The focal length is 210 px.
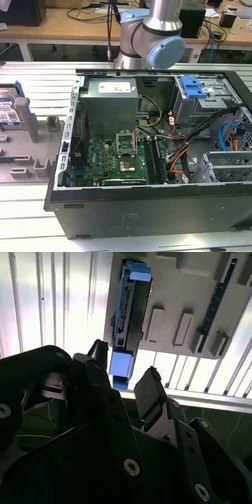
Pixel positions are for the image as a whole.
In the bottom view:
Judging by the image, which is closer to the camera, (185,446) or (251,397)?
(185,446)

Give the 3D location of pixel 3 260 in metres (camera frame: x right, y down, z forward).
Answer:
(-0.181, -0.173, 0.291)

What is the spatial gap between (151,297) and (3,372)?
0.922 ft

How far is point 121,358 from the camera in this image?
0.203m

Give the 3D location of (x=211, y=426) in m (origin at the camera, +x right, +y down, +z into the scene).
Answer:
(0.047, 0.027, 0.119)

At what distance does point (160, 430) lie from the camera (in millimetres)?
107

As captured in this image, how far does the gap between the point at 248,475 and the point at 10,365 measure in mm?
109

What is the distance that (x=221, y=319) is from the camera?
0.338 metres

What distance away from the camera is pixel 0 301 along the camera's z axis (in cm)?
32.2

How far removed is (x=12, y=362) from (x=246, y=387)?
1.447ft

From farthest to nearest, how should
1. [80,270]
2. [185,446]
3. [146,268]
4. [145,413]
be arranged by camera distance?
[80,270], [146,268], [145,413], [185,446]

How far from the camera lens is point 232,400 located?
438mm

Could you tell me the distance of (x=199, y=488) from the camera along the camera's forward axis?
0.224 ft

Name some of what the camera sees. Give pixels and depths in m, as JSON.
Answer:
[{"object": "disk", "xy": [126, 315], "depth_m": 0.184}, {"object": "tray", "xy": [191, 283], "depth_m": 0.307}]

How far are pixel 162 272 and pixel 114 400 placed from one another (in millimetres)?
268

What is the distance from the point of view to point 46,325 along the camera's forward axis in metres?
0.346

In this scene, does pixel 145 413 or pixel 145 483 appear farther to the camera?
pixel 145 413

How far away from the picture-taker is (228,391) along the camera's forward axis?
0.427m
